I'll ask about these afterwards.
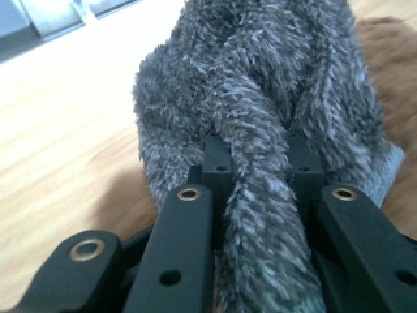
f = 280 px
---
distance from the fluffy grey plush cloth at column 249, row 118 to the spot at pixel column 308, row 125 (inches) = 1.0
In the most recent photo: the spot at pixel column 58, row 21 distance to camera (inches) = 61.3
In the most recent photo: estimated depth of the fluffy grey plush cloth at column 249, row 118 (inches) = 3.7
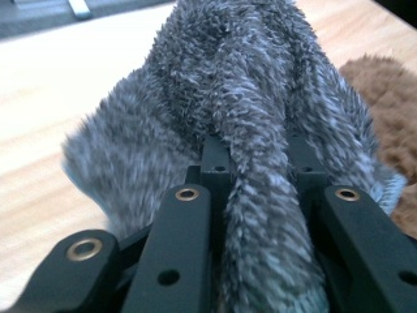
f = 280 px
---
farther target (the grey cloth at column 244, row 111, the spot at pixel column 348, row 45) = spot at pixel column 348, row 45
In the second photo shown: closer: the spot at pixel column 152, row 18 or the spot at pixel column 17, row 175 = spot at pixel column 17, row 175
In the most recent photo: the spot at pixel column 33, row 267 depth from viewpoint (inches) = 7.7
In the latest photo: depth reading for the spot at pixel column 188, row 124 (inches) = 4.8
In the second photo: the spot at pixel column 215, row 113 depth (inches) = 4.0
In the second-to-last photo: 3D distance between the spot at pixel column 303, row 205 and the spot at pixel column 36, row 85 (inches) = 13.7
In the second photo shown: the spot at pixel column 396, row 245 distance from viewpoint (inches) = 2.1
